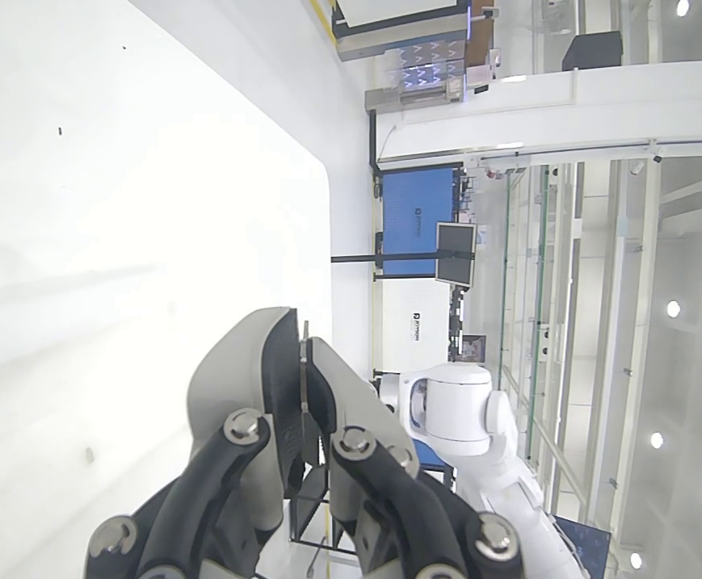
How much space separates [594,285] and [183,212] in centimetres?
691.1

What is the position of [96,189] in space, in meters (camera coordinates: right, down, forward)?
(-0.178, -0.072, 0.259)

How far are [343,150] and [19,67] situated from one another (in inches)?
146.91

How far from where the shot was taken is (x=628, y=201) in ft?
17.52

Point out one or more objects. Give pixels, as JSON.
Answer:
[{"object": "key", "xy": [303, 378]}]

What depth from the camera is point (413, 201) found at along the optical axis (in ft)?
15.94

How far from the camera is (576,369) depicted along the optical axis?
618.1 cm

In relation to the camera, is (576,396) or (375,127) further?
(576,396)

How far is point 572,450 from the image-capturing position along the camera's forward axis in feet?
19.78

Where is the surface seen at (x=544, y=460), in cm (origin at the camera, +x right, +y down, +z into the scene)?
(307.8, 269.8, 612.6)

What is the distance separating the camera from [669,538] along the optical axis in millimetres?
4875

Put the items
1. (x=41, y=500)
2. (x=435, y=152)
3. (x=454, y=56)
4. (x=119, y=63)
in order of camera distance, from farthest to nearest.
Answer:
(x=435, y=152) > (x=454, y=56) > (x=119, y=63) > (x=41, y=500)

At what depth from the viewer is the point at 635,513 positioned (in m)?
5.18

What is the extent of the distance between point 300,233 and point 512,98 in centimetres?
441.7

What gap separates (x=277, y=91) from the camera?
237.5cm

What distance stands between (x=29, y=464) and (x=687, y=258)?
6741 millimetres

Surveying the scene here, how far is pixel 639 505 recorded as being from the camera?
5.19 m

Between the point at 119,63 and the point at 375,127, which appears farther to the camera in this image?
the point at 375,127
